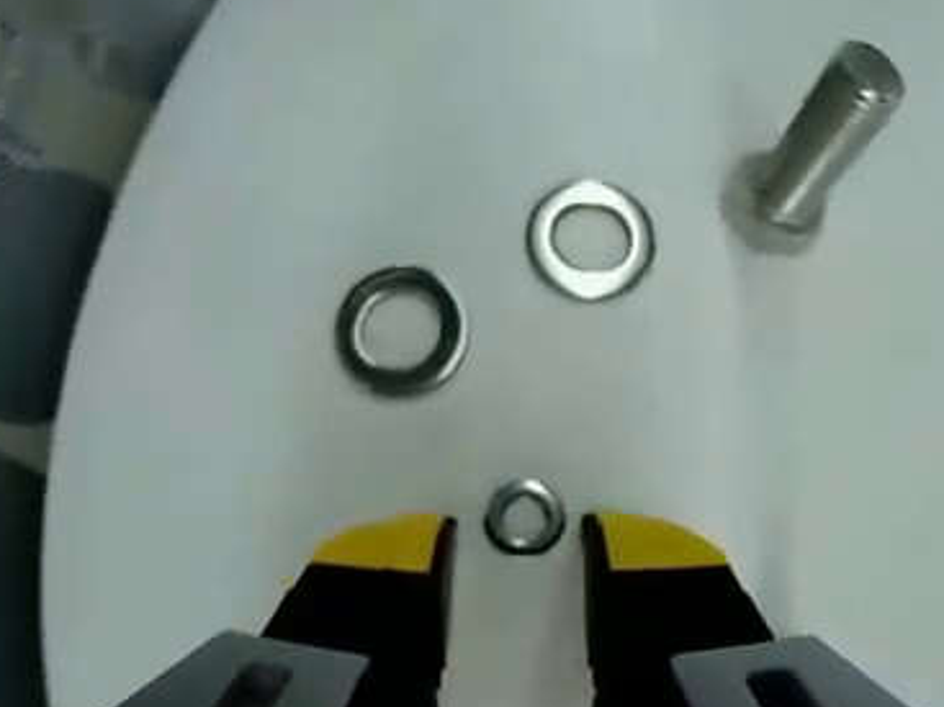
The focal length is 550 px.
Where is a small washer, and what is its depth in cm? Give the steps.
Pixel: (590, 286)
Opposite edges: (528, 240), (652, 240)
Size in the image = 652 − 528 = 124 px
Actual size ≈ 3.5 cm
Distance from the camera = focal length × actual size ÷ size in the image = 550 × 3.5 ÷ 124 = 15.5 cm
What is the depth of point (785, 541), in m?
0.117
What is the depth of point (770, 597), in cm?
11.1
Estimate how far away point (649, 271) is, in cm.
14.8
